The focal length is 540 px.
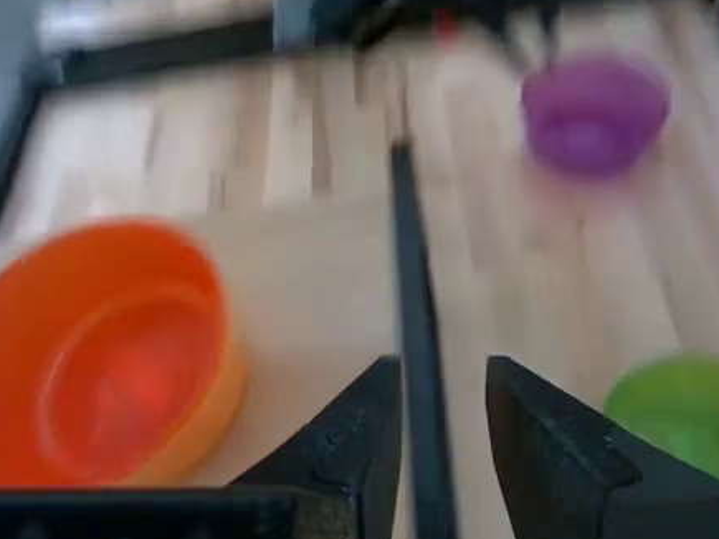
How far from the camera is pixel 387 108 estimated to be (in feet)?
1.753

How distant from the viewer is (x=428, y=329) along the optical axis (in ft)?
0.682

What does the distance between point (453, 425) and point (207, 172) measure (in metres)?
0.336

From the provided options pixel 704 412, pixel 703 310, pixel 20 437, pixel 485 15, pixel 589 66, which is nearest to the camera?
pixel 20 437

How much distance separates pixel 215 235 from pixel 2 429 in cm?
12.8

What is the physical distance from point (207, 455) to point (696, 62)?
0.559 m

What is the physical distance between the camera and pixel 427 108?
1.722ft

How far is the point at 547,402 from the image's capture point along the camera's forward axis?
8.0 centimetres

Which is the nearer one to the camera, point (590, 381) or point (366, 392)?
point (366, 392)

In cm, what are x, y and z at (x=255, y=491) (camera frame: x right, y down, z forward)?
(-0.7, 1.5, 3.6)

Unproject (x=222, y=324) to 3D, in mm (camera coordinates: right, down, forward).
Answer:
(-52, 22, 210)

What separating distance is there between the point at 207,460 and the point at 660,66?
1.754 feet

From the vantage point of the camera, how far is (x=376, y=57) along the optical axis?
0.577 metres

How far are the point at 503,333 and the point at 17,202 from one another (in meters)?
0.490

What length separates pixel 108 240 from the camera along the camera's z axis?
0.248 meters

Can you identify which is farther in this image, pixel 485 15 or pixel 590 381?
pixel 485 15

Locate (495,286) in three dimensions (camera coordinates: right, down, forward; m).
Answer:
(0.106, 0.014, 0.412)

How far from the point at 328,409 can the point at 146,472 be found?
14.0 cm

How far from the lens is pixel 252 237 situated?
28.9 centimetres

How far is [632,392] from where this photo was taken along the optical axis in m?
0.331

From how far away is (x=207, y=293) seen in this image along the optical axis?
24.8 cm

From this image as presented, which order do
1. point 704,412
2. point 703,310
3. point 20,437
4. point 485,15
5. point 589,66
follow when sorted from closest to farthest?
point 20,437, point 704,412, point 703,310, point 589,66, point 485,15

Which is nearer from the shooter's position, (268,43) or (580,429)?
(580,429)
